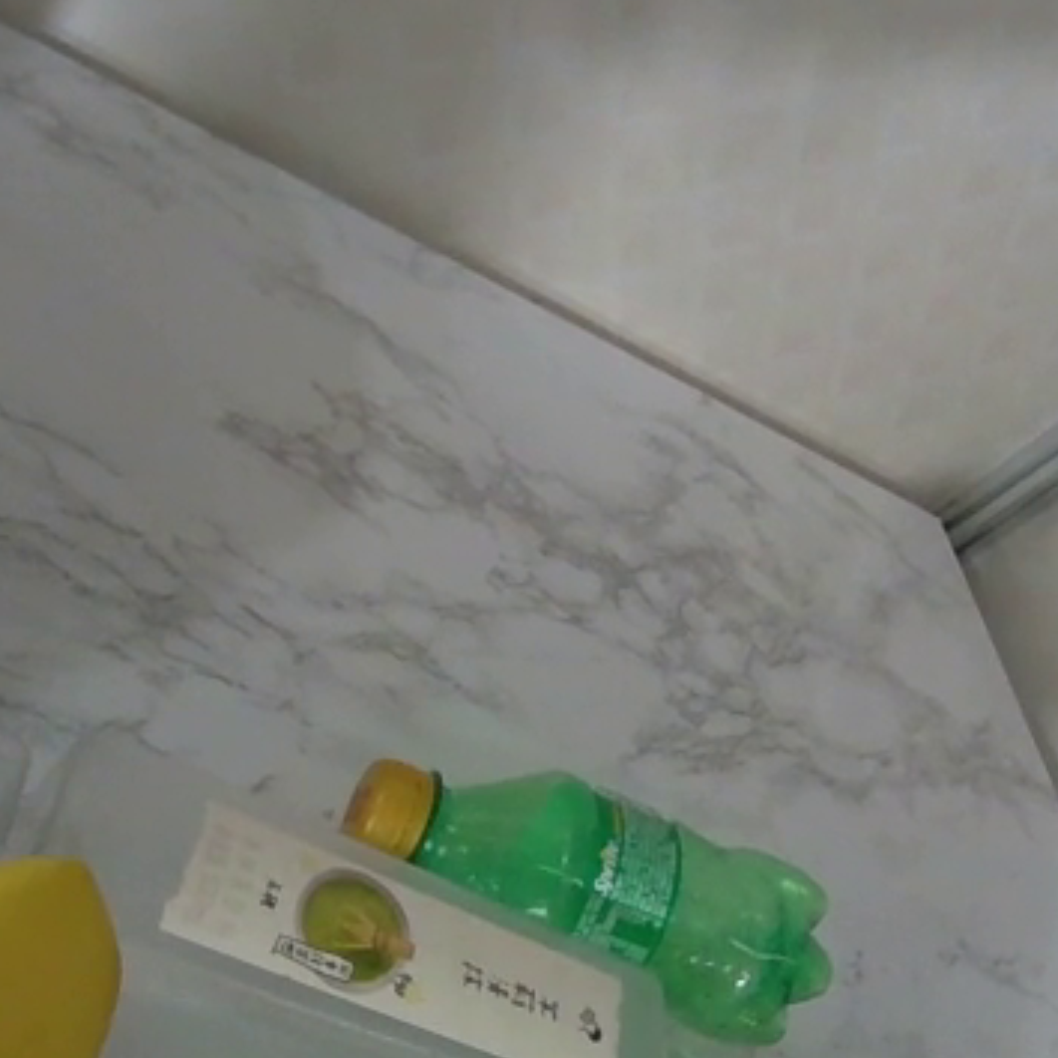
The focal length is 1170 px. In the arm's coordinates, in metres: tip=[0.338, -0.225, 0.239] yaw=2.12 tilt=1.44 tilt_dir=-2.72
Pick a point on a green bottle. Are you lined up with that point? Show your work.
Green bottle: at (602, 880)
Spot straight below the gripper: below the picture
Error right in the picture: about 0.119 m
Error up in the picture: about 0.147 m
Picture right, in the arm's axes = (cos(yaw), sin(yaw)) = (cos(2.12), sin(2.12)) = (-0.522, 0.853)
Picture up, in the arm's axes = (-sin(yaw), cos(yaw)) = (-0.853, -0.522)
Move = error right * picture right + error up * picture up = 0.119 * (-0.522, 0.853) + 0.147 * (-0.853, -0.522) = (-0.188, 0.025) m
Goal = tip + move = (0.338, -0.225) + (-0.188, 0.025) = (0.150, -0.200) m
Length of the move = sqrt((-0.188)^2 + 0.025^2) = 0.190 m
Lined up (within 0.02 m)? 0.190 >= 0.02, so no
